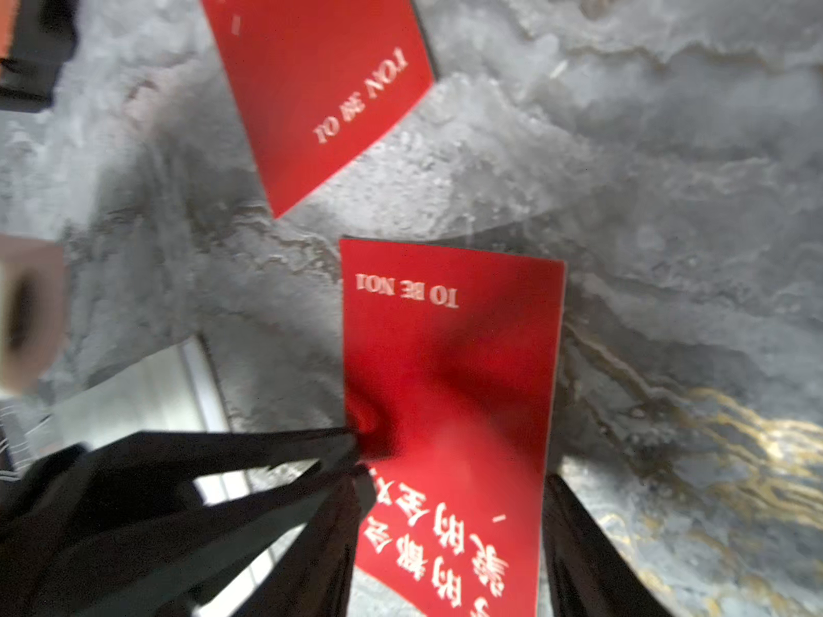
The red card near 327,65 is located 5.7 in from the end effector's fingertips.
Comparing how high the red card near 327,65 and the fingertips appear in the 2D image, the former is higher.
